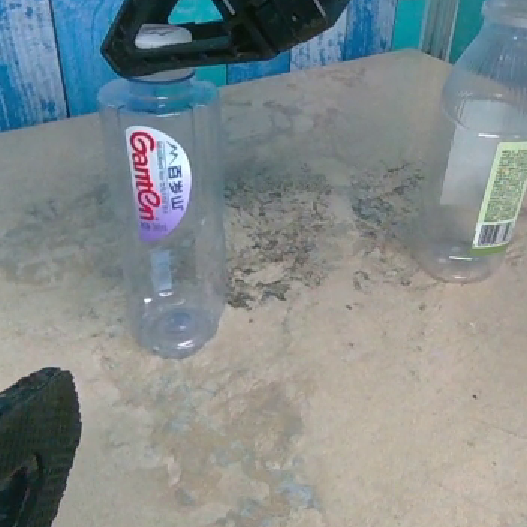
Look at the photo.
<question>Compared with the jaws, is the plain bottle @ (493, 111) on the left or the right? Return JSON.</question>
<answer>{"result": "right"}</answer>
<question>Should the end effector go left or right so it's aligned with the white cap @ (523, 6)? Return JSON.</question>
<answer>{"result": "right"}</answer>
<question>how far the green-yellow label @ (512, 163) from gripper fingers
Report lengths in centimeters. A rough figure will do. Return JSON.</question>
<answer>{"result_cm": 30}</answer>
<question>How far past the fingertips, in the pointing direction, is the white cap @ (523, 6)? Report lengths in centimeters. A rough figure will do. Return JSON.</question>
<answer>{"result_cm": 28}</answer>
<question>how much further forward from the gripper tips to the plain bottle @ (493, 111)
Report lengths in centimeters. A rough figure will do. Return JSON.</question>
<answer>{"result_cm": 27}</answer>
